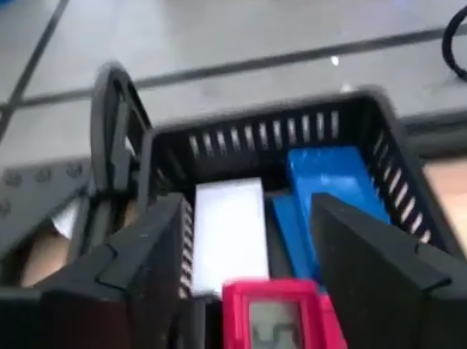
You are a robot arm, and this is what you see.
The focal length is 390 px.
I need the blue block seen at (x=332, y=177) at the white block seen at (x=228, y=222). Do I move it left or right in the picture?
1: left
2: right
1
is the small display right of the gripper?
1: No
2: Yes
2
how far and which way, in camera directions (left/right, up/down, forward/back), is the white block seen at (x=228, y=222) from the black bin seen at (x=386, y=146)?
1: right by 6.6 cm / up by 3.5 cm / forward by 1.3 cm
2: left by 6.6 cm / down by 3.5 cm / forward by 1.3 cm
3: left by 6.6 cm / up by 3.5 cm / forward by 1.3 cm
4: right by 6.6 cm / down by 3.5 cm / forward by 1.3 cm
2
To move away from the small display, should the gripper go up or down in the image?
1: up
2: down
1
